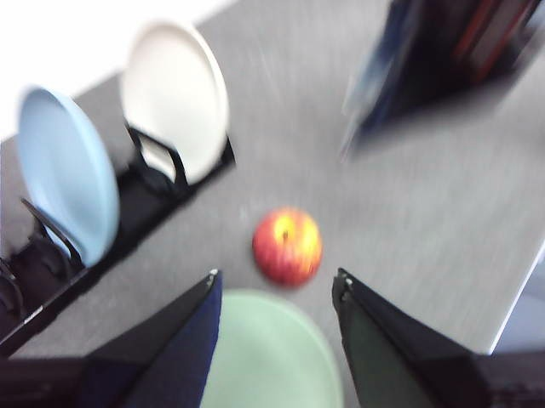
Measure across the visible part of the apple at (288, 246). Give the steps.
Actual size: about 7.3 cm
Opposite edges: (253, 246), (322, 246)
Apparent size = 322 - 253 = 69 px
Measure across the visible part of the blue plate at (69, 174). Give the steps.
Actual size: about 19.3 cm
Opposite edges: (37, 88), (99, 259)
Apparent size = sqrt((99 - 37)^2 + (259 - 88)^2) = 182 px
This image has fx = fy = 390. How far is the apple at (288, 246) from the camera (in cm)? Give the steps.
Depth = focal length * actual size / apparent size = 390 * 7.3 / 69 = 41.3 cm
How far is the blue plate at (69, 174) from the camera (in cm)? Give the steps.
Depth = focal length * actual size / apparent size = 390 * 19.3 / 182 = 41.4 cm
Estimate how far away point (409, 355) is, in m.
0.078
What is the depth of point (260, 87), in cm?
67.4
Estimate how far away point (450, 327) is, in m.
0.370
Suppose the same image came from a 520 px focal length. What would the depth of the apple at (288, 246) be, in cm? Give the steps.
Depth = focal length * actual size / apparent size = 520 * 7.3 / 69 = 55.0 cm
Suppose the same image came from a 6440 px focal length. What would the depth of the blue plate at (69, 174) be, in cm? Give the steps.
Depth = focal length * actual size / apparent size = 6440 * 19.3 / 182 = 682.9 cm
